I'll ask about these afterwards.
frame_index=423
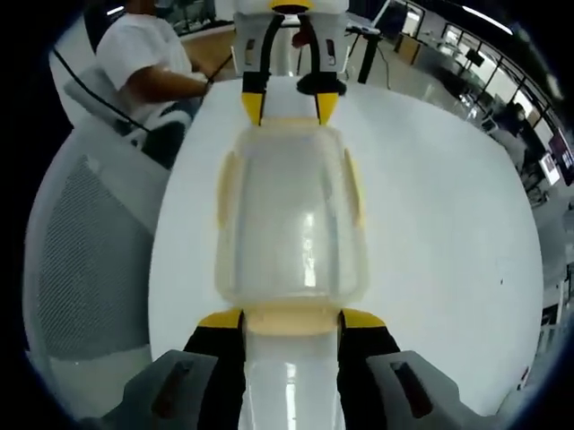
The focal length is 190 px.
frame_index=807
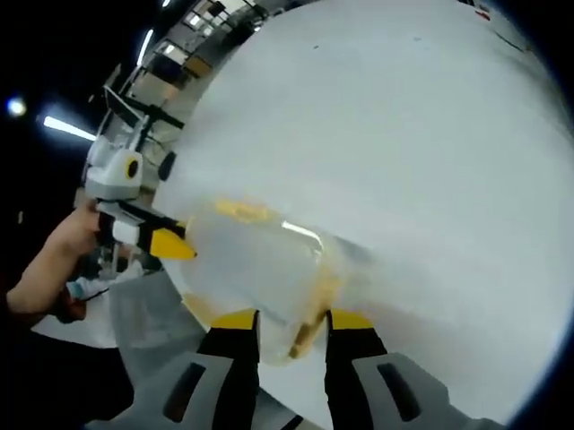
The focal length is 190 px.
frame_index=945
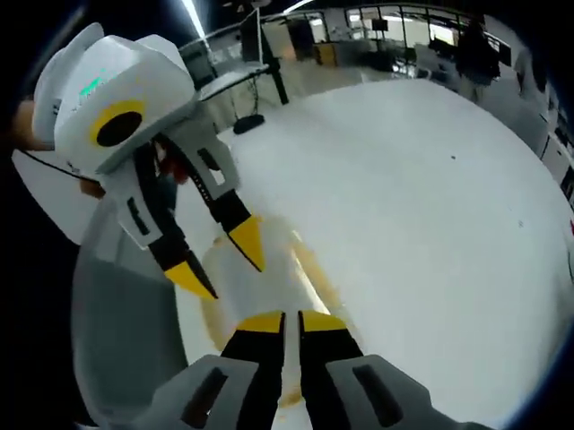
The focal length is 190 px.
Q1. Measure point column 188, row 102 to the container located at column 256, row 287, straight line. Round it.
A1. Roughly 9 inches in a straight line.

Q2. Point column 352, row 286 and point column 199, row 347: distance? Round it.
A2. Estimated: 9 inches.

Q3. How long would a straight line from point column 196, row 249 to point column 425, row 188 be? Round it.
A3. Approximately 16 inches.

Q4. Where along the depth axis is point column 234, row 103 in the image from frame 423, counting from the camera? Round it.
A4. I'd estimate 12 inches.

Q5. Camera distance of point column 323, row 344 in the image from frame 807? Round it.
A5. Around 7 inches.

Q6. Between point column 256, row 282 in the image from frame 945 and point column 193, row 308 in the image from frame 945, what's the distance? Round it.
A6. Just about 4 inches.

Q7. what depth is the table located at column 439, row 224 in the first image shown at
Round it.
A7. I'd estimate 9 inches.

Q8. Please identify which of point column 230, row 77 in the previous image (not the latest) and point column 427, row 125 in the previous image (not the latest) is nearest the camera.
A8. Should be point column 427, row 125 in the previous image (not the latest).

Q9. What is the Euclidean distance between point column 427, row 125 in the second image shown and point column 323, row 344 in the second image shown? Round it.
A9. Close to 10 inches.

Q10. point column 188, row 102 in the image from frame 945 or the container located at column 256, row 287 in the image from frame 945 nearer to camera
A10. Point column 188, row 102 in the image from frame 945.

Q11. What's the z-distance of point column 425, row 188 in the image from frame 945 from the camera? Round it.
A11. 10 inches or so.

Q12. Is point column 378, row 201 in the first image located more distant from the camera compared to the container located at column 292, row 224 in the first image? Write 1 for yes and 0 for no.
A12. 1

